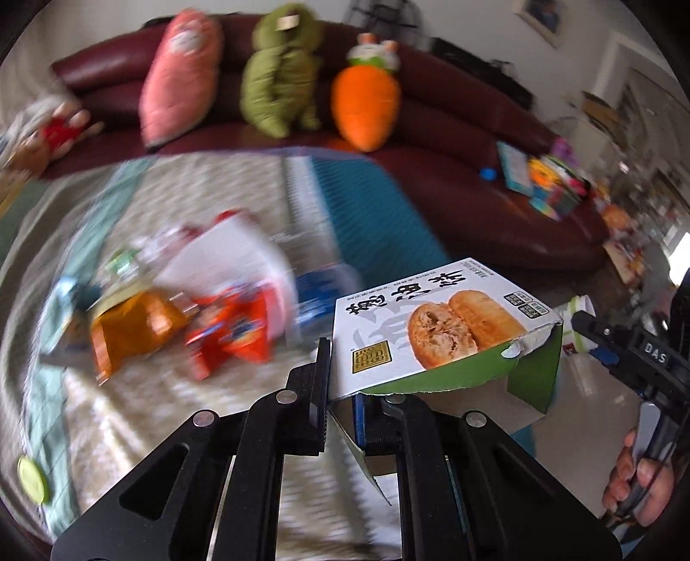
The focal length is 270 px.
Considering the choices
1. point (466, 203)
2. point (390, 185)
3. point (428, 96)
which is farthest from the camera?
point (428, 96)

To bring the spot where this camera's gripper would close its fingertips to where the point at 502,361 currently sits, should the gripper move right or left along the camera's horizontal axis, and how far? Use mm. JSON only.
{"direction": "right", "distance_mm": 60}

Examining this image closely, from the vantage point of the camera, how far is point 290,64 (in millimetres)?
595

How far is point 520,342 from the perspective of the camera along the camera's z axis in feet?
0.260

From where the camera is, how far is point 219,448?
5.8 cm

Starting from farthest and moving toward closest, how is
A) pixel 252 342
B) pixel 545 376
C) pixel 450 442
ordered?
pixel 252 342 > pixel 545 376 > pixel 450 442

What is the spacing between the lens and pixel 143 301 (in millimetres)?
201

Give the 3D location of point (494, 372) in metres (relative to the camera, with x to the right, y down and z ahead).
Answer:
(0.056, 0.033, 0.079)

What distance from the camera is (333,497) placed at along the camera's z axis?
0.174 metres

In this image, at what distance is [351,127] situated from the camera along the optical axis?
2.653 ft

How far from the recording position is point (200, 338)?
8.12 inches

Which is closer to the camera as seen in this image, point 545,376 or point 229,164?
point 545,376

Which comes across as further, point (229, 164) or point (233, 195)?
point (229, 164)

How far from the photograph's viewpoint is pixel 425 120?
94.2cm

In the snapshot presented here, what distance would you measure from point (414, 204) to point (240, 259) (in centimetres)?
56.4

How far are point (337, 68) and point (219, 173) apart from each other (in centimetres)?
71.8

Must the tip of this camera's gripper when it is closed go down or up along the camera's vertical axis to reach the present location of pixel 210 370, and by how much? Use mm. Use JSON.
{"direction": "down", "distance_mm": 47}

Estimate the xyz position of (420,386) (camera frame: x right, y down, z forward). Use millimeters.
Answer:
(28, 36, 82)

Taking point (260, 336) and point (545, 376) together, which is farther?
point (260, 336)

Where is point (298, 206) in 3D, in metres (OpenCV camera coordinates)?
(-0.062, -0.117, 0.409)

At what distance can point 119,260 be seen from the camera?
222mm

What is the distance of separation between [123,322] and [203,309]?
0.274ft

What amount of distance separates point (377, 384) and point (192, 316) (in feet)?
0.681

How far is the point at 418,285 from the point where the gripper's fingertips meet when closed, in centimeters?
5.5

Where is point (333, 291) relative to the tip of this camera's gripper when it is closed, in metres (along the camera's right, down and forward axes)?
(-0.003, -0.025, 0.111)

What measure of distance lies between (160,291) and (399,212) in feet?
1.321

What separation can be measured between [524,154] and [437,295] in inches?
63.25
